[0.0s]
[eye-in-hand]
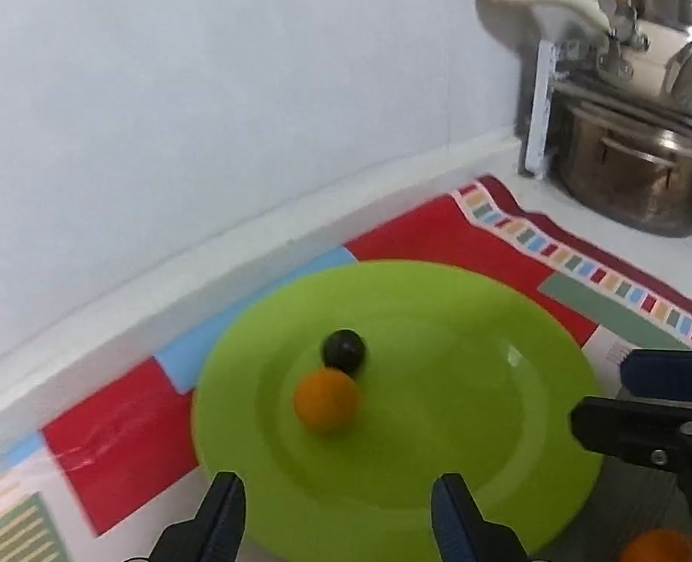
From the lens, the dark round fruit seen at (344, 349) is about 9.8 in away.
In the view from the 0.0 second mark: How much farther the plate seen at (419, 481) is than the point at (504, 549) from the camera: 5.0 in.
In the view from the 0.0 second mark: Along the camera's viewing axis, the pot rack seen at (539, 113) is 17.6 in out.
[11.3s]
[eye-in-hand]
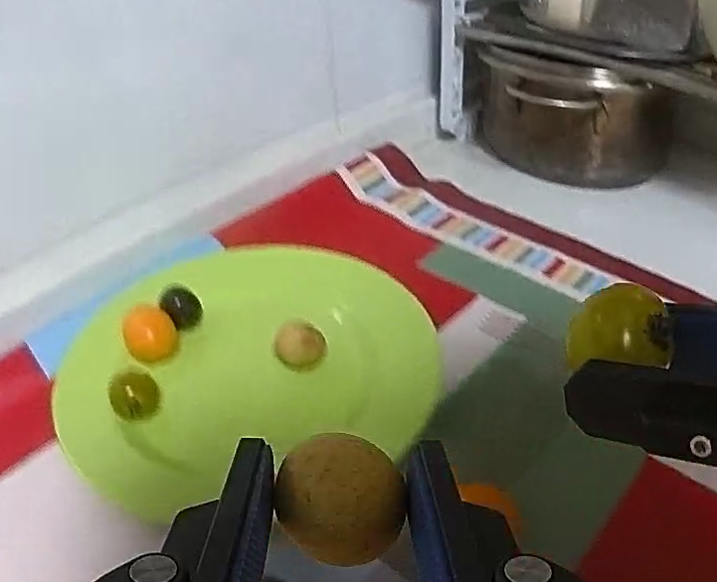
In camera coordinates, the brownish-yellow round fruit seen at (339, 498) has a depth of 4.4 in.
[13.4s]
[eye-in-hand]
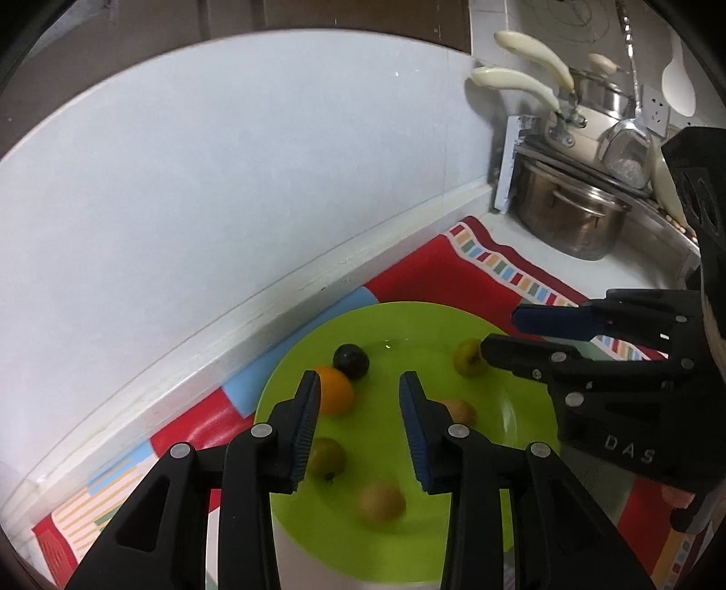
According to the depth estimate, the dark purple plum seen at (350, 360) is 7.8 in from the camera.
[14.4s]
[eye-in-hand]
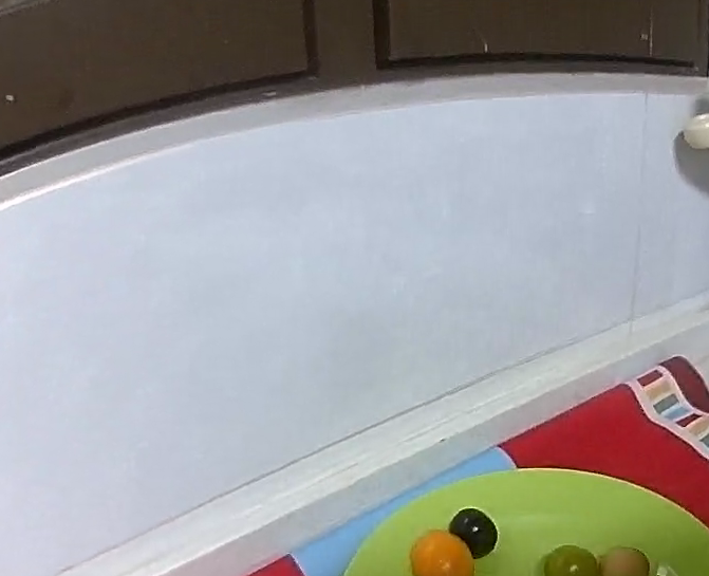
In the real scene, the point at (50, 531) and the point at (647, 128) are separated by 17.9 in, point to point.
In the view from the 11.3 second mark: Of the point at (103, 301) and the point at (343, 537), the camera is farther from the point at (103, 301).
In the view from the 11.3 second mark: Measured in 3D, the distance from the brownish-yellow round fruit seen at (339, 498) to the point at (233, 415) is 8.8 in.
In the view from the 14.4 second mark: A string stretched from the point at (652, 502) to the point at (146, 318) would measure 11.9 in.
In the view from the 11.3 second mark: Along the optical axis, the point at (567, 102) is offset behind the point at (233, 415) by 6.0 in.
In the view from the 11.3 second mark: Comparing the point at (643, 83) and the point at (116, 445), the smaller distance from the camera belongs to the point at (116, 445).
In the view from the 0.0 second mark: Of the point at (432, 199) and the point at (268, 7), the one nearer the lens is the point at (268, 7).
